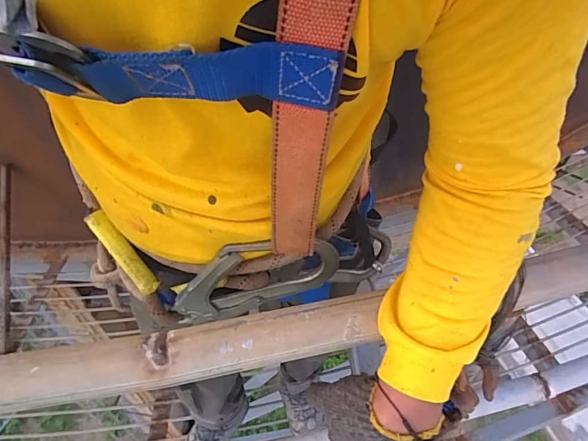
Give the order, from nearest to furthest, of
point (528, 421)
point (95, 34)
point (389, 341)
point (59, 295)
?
point (95, 34) < point (389, 341) < point (528, 421) < point (59, 295)

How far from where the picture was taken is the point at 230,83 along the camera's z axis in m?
0.241

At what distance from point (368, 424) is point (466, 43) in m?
0.296

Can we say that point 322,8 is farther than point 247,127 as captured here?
No

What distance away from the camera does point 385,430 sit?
12.79 inches

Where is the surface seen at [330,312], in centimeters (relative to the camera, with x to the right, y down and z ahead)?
(3.4, 8.4, 36.9)

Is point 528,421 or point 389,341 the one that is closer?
point 389,341

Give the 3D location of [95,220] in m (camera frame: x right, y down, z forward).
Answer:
(-0.211, 0.000, 0.455)

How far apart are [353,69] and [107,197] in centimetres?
26.3

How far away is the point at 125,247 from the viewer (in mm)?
463

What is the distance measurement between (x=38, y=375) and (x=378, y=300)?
29.2 centimetres

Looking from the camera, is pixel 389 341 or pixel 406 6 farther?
pixel 389 341

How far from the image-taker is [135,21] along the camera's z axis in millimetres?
226

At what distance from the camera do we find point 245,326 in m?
0.365

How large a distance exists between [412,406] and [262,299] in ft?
0.675

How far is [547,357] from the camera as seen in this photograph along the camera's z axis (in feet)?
3.800

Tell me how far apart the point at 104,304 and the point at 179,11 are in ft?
8.723

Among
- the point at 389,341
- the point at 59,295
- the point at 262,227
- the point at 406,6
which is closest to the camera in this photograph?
the point at 406,6

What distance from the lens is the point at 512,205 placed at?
0.982 ft

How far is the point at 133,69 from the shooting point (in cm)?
22.2

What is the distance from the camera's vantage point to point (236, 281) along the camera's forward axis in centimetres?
45.1

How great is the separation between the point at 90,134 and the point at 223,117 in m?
0.130

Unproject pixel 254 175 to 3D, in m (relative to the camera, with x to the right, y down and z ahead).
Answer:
(-0.030, -0.035, 0.321)
